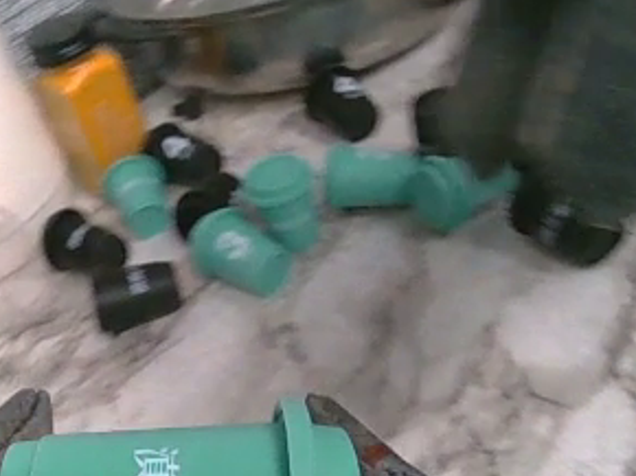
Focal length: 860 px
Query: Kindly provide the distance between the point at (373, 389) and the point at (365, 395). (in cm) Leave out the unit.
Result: 0.5
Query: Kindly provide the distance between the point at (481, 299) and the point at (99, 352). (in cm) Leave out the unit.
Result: 18.2
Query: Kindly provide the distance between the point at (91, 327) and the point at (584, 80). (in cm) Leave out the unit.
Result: 36.6
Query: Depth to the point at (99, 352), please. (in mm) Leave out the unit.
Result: 413
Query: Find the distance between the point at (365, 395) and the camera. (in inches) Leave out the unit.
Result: 14.0
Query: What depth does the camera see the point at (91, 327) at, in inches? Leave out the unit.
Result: 16.9
